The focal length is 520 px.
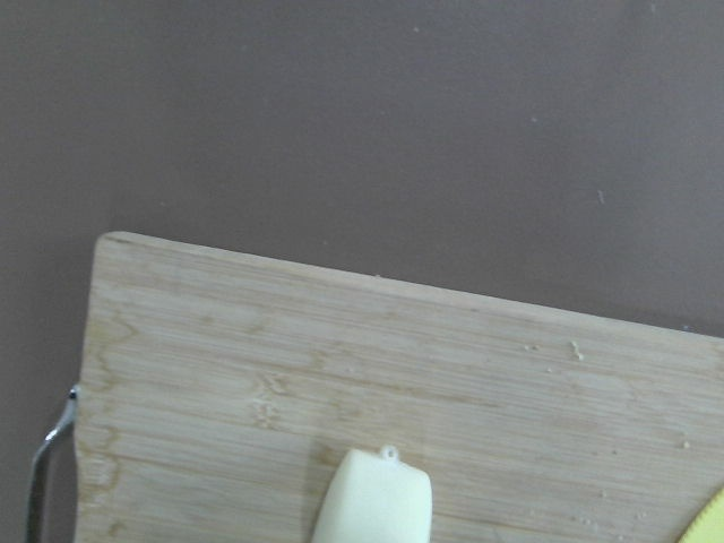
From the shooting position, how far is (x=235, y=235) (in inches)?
8.27

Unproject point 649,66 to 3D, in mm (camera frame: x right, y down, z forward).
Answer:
(111, -79, 202)

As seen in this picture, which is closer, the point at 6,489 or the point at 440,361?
the point at 440,361

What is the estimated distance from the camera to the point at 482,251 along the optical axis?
0.693ft

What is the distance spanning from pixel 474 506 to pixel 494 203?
0.121 meters

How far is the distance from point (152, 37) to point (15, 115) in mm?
63

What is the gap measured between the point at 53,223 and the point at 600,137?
22.0cm

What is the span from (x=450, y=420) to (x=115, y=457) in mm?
131

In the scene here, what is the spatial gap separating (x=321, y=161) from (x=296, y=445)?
0.112 metres

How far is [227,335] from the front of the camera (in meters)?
0.198

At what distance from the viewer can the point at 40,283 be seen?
21.3 centimetres

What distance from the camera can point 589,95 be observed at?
0.204 meters

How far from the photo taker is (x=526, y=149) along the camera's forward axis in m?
0.206

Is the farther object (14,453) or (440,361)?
(14,453)

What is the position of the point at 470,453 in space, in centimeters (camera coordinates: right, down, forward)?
(4.2, 7.2, 20.4)

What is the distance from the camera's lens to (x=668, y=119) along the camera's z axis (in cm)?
20.5

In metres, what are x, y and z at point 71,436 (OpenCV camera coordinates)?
(-0.122, 0.070, 0.219)

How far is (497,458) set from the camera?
0.671 feet

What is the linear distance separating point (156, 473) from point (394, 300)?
11.5 centimetres

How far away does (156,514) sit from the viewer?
0.207 m

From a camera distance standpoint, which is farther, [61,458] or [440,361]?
[61,458]
